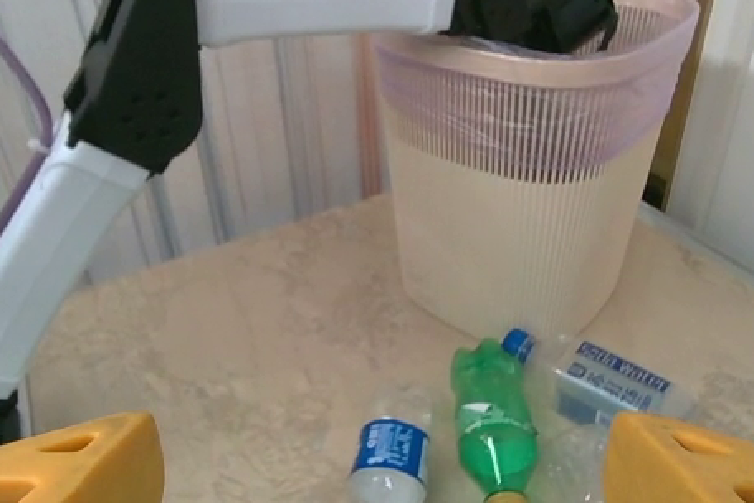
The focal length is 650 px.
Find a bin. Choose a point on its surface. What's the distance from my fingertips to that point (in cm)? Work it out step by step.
Where the fingertips would meet: pixel (382, 443), depth ~ 9.4 cm
Bin: pixel (531, 212), depth ~ 53.2 cm
Ahead = object depth - fingertip depth = 53.2 - 9.4 = 43.8 cm
Right of the fingertips ~ 12.5 cm
Down from the fingertips ~ -3.0 cm
Straight-line distance = sqrt(ahead**2 + right**2 + down**2) = sqrt(43.8**2 + 12.5**2 + (-3.0)**2) = 45.6 cm
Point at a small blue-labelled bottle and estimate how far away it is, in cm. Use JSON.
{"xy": [386, 459], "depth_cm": 46.9}
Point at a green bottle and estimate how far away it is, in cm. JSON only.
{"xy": [490, 429], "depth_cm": 48.5}
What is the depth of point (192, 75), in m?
0.39
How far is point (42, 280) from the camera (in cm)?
42.4
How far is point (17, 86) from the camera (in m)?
0.69
